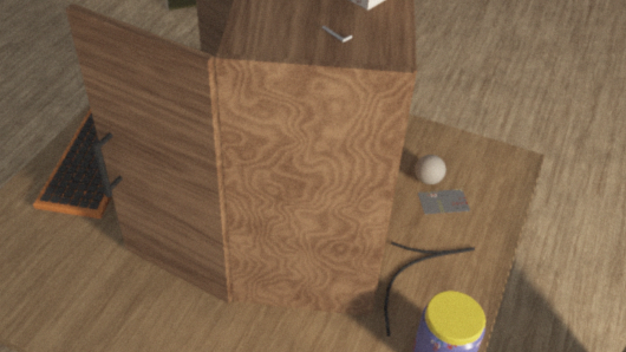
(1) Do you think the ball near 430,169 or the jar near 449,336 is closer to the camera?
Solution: The jar
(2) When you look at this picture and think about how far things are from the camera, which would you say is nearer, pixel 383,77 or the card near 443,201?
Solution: Pixel 383,77
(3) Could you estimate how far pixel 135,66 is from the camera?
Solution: ~83 cm
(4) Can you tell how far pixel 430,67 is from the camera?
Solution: ~267 cm
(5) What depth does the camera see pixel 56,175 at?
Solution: ~128 cm
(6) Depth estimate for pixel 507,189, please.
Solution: ~132 cm
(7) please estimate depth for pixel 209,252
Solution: ~104 cm
